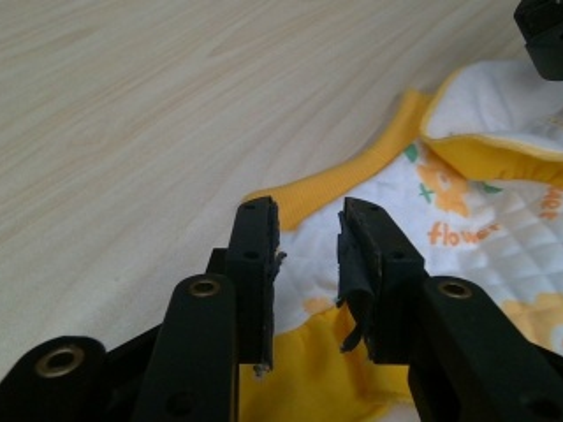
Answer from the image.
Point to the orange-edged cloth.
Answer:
(x=343, y=171)
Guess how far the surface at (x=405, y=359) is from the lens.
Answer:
Estimated at 76 mm.
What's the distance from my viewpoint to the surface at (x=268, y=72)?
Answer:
Approximately 203 mm.
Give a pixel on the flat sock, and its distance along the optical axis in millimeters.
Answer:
The camera can't see the flat sock from here.
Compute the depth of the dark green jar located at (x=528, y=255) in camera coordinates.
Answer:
I don't see any dark green jar in this image.
